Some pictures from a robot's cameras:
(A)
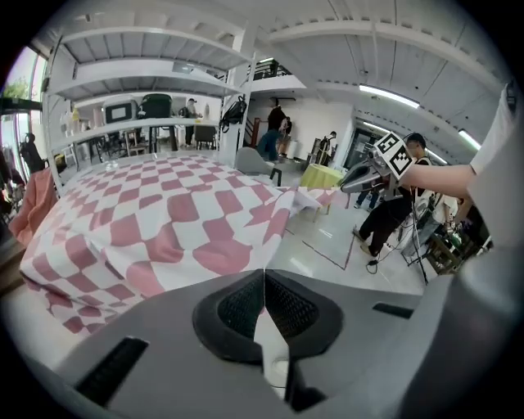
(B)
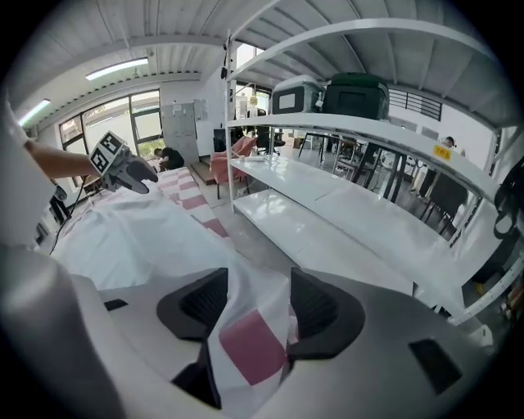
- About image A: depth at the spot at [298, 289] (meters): 0.07
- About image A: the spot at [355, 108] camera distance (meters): 2.99
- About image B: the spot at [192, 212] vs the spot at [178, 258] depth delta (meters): 0.10
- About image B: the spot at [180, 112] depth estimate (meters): 2.45
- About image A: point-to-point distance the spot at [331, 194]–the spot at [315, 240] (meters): 1.24
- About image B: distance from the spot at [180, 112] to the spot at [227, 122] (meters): 2.95
